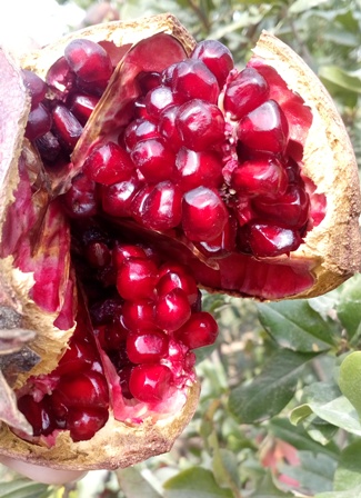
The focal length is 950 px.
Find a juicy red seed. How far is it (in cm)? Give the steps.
Position in the image: (286, 207)
Endpoints: (253, 208), (309, 206)
Size in pixels = √((309 - 253)² + (208 - 206)²) = 56 px
Physical size ≈ 1.3 cm
Distance = focal length · physical size / size in pixels = 950 · 1.3 / 56 = 22.1 cm
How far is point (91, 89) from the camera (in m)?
0.238
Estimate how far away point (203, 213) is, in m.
0.218
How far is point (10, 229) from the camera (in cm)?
21.1
